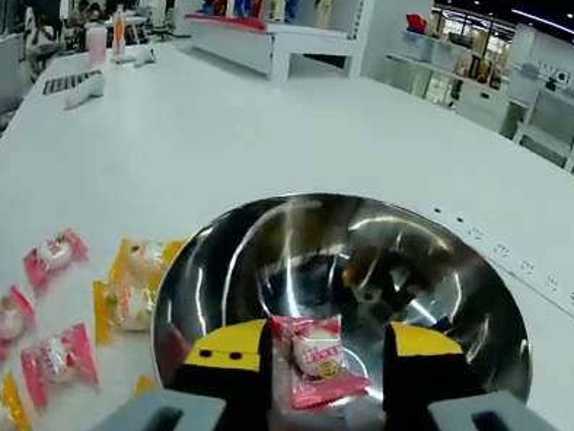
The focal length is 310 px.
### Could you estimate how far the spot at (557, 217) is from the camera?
That's 38.9 cm.

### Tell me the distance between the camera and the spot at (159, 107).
It's 58.0 cm away.

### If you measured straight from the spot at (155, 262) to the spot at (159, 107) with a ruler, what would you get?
About 45.5 cm apart.

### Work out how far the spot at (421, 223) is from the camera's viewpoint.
Somewhere near 20.3 cm.

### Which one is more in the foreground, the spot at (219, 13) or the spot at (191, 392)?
The spot at (191, 392) is closer.

